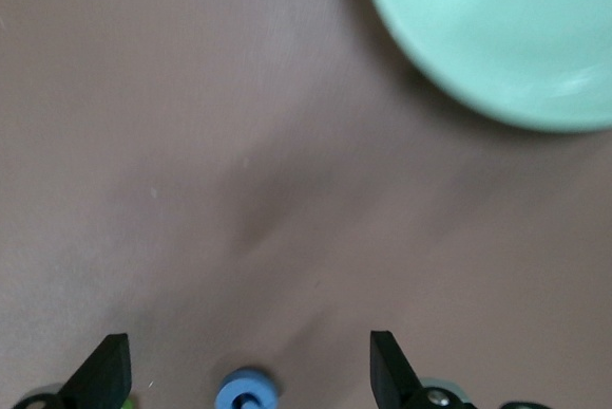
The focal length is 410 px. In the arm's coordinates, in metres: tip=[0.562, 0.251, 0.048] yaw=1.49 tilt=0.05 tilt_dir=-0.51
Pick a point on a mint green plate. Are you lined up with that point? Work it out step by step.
Mint green plate: pixel (502, 17)
Going straight down, the gripper lands at: (257, 288)
Gap right in the picture: about 0.119 m
Gap up in the picture: about 0.134 m
Picture right, in the arm's axes = (cos(yaw), sin(yaw)) = (cos(1.49), sin(1.49)) = (0.081, 0.997)
Picture up, in the arm's axes = (-sin(yaw), cos(yaw)) = (-0.997, 0.081)
Move = gap right * picture right + gap up * picture up = 0.119 * (0.081, 0.997) + 0.134 * (-0.997, 0.081) = (-0.124, 0.129) m
New position = tip + move = (0.562, 0.251) + (-0.124, 0.129) = (0.438, 0.380) m
Length of the move = sqrt((-0.124)^2 + 0.129^2) = 0.179 m
Lined up (within 0.02 m)? 0.179 >= 0.02, so no
